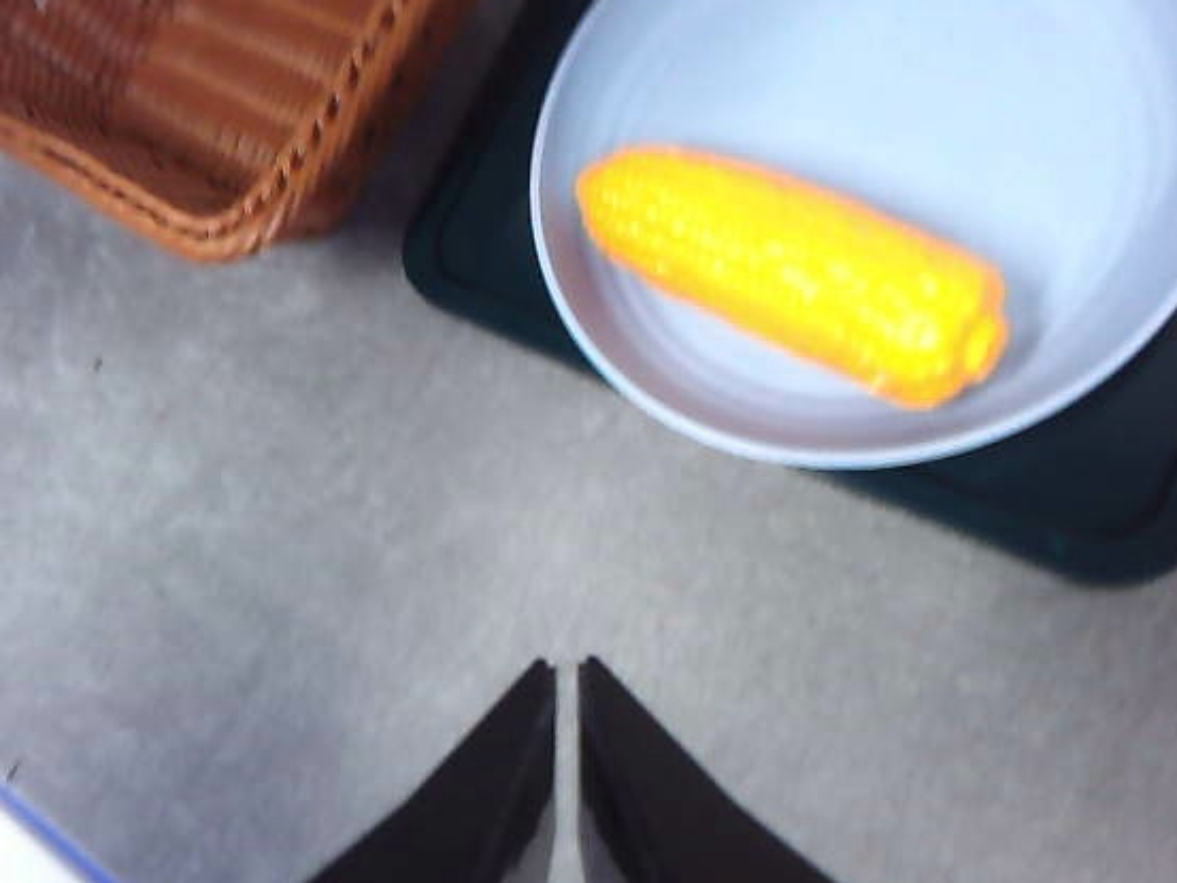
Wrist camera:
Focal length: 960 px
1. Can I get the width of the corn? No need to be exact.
About 4 cm.
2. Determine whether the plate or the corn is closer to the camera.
The corn.
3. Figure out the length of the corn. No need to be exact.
About 13 cm.
